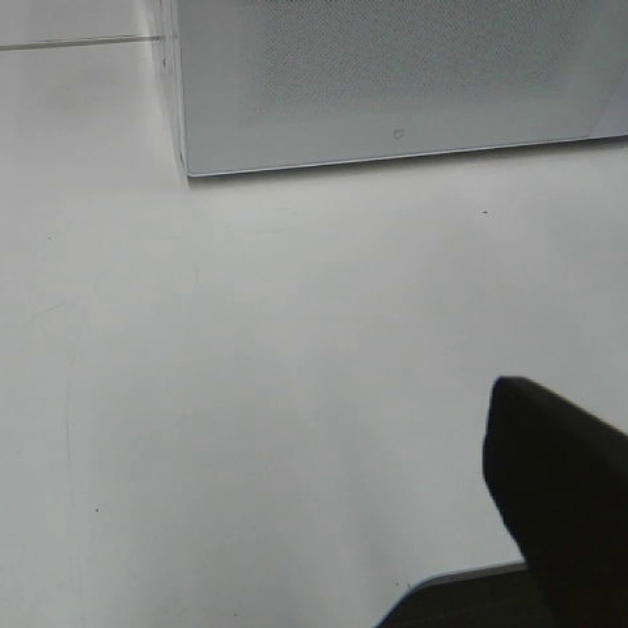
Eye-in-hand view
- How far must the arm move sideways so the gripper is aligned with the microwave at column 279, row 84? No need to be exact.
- Right by 0.04 meters
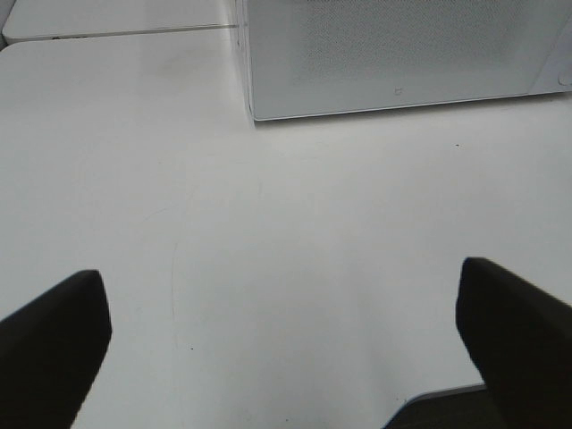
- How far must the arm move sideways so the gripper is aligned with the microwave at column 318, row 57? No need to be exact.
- Right by 0.04 meters
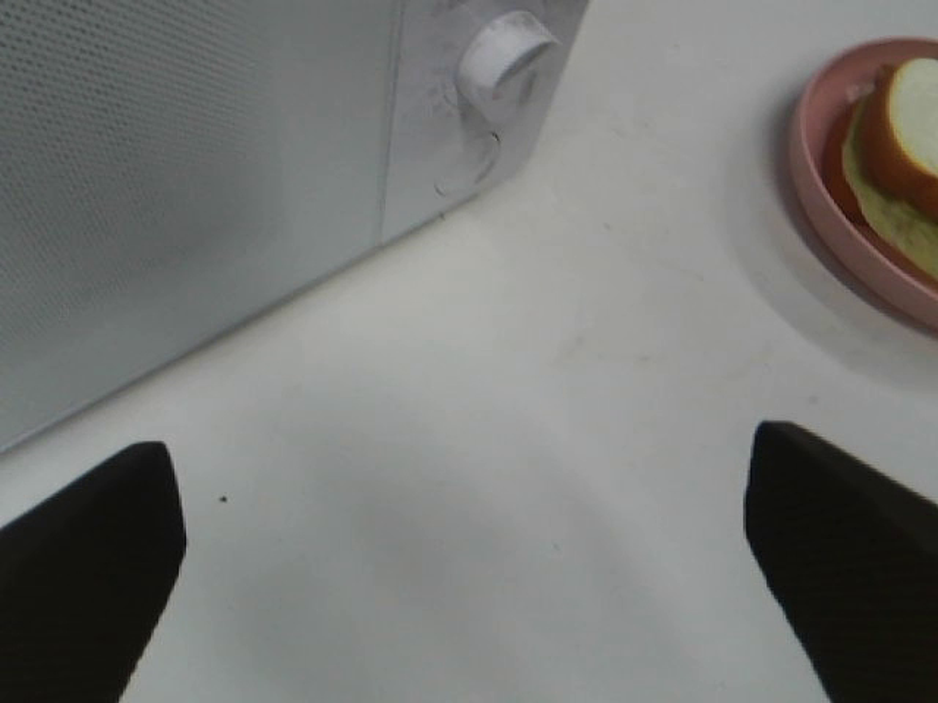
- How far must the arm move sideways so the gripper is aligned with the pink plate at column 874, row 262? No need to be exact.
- Right by 0.20 meters
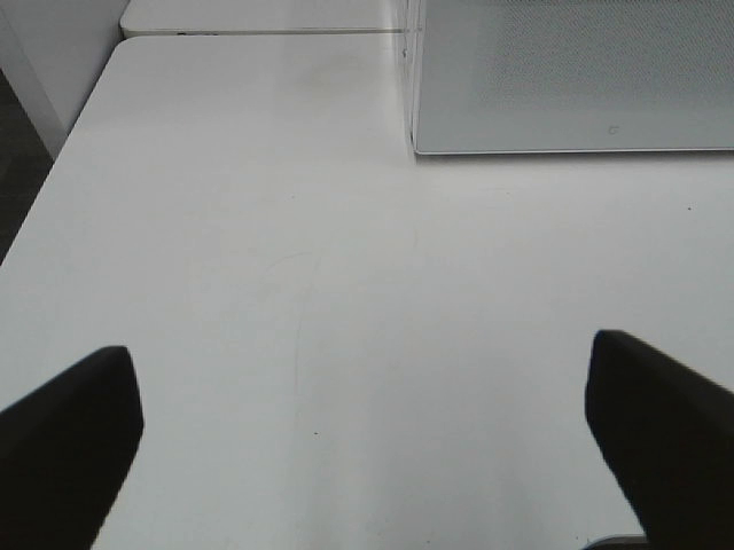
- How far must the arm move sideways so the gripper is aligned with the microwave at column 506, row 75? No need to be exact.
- Right by 0.12 meters
